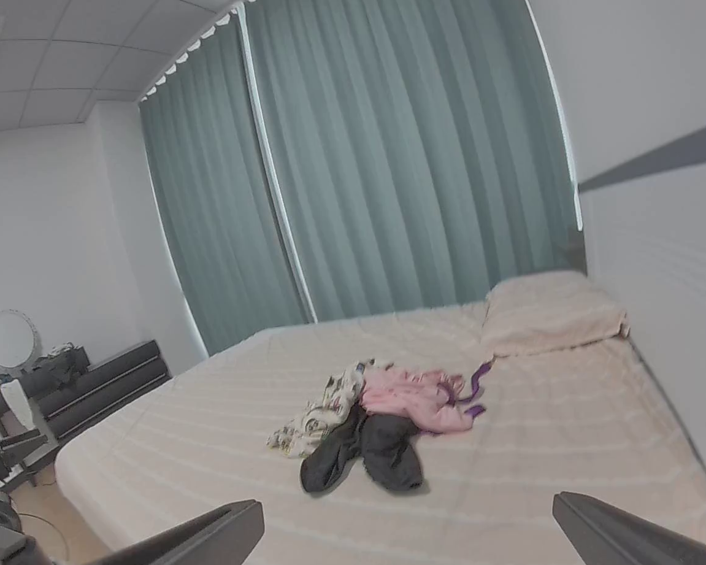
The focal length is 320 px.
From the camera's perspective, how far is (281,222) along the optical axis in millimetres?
2305

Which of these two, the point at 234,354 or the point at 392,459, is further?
the point at 234,354

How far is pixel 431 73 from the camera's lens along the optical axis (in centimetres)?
160.6

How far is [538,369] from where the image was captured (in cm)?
67.1

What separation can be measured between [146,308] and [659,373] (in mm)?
3441

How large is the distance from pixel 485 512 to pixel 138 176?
369.5cm

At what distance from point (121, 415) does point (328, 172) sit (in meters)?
1.760

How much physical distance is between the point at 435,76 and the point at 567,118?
753 mm

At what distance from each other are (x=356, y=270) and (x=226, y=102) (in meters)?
1.701

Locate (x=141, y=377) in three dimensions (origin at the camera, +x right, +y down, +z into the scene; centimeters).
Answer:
(-195.3, 77.5, 256.8)

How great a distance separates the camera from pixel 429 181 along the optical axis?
1748mm

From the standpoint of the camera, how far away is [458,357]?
872 millimetres

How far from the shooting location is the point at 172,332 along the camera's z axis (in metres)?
2.932

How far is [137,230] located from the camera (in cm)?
281.2

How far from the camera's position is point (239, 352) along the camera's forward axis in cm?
177.4

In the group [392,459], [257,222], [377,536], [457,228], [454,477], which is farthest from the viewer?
[257,222]

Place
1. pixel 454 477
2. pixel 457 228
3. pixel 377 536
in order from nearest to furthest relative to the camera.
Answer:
pixel 377 536, pixel 454 477, pixel 457 228

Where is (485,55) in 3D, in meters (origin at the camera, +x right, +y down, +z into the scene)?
(0.644, -1.234, 1.449)

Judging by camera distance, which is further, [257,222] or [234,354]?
[257,222]

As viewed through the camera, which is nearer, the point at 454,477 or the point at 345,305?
the point at 454,477

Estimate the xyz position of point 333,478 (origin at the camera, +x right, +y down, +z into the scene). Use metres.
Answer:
(-0.045, 0.351, 0.511)

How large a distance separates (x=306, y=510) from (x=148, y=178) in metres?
3.504

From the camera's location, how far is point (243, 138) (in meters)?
2.314
